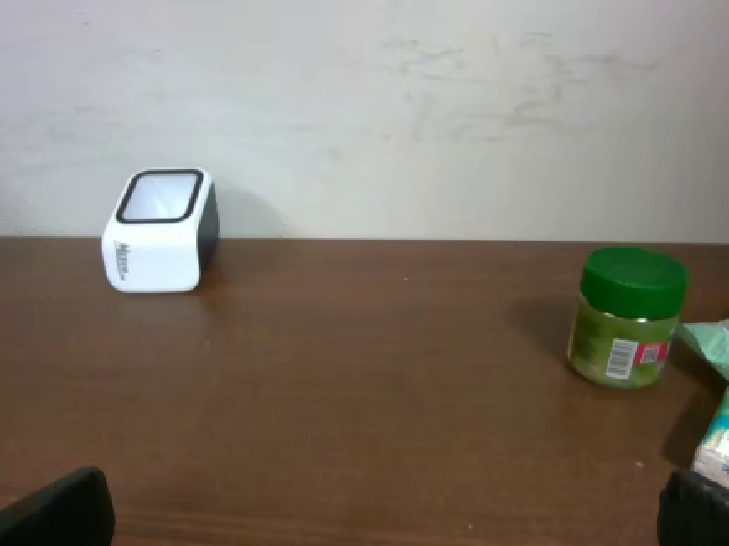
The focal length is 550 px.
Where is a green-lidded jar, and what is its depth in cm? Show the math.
Position in the image: (635, 278)
Endpoints: (608, 386), (643, 247)
Span in pixels = √((643 - 608)² + (386 - 247)²) = 143 px
Real span ≈ 10.0 cm
Depth = focal length × real span / span in pixels = 550 × 10.0 / 143 = 38.5 cm
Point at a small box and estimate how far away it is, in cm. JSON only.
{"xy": [161, 231], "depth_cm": 50.3}
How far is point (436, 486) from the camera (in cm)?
31.6
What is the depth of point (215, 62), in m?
0.56
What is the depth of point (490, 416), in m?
0.37
